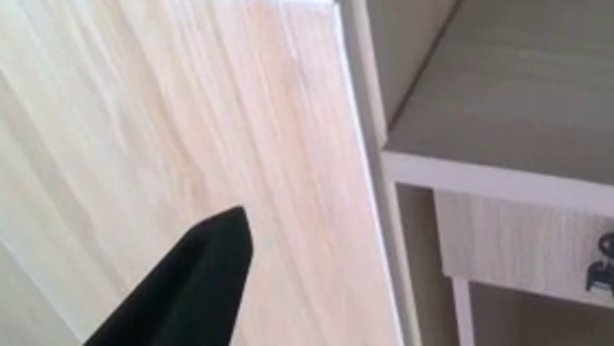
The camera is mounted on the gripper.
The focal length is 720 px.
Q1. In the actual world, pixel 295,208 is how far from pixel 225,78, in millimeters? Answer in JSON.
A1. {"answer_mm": 117}

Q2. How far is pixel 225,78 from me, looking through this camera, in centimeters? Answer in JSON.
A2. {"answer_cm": 49.9}

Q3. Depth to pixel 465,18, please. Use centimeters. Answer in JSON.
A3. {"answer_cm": 57.0}

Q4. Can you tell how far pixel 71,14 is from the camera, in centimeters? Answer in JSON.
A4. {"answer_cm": 51.7}

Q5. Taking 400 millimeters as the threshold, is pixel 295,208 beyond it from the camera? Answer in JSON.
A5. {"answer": true}

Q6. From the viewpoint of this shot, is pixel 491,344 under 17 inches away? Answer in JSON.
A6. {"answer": false}

